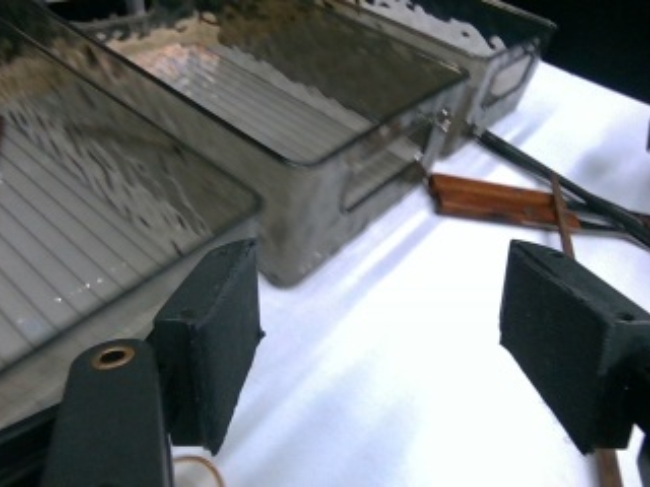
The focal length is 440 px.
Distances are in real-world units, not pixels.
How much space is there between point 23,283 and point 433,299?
7.74 inches

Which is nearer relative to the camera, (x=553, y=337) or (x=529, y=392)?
(x=553, y=337)

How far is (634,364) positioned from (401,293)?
0.17m

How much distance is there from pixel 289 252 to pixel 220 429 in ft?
0.43

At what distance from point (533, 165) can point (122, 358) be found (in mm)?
330

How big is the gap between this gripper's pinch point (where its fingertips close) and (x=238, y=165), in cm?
9.8

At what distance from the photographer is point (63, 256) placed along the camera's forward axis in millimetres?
217

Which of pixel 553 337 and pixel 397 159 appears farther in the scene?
pixel 397 159

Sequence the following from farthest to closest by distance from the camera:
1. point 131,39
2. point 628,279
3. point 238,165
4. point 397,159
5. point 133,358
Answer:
point 131,39 → point 628,279 → point 397,159 → point 238,165 → point 133,358

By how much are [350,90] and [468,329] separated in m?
0.20

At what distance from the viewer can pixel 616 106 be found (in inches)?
17.32

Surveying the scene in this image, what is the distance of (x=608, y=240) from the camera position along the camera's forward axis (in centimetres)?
28.9

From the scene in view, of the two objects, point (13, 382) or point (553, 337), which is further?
point (13, 382)

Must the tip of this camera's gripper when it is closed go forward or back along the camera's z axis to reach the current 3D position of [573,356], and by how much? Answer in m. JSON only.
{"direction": "back", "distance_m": 0.039}

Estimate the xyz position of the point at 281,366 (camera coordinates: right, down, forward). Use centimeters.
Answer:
(-1.9, 5.4, 19.4)

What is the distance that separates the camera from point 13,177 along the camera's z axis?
0.25 metres

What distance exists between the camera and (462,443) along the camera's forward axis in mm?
182

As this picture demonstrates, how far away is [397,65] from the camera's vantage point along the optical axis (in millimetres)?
298

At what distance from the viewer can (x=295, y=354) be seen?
199 millimetres

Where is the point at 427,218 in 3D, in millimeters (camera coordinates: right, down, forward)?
(65, -16, 277)

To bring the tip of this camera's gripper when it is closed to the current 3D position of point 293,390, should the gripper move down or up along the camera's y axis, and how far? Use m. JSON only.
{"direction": "down", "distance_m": 0.055}

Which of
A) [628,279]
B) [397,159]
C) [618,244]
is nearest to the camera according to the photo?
[397,159]

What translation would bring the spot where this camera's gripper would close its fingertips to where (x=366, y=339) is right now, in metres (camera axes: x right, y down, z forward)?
(0.006, 0.038, 0.096)

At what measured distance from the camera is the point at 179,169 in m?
0.18

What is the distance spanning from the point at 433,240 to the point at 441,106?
0.255ft

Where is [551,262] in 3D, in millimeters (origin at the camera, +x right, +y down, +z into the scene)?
(45, 4, 86)

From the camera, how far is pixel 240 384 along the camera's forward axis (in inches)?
3.50
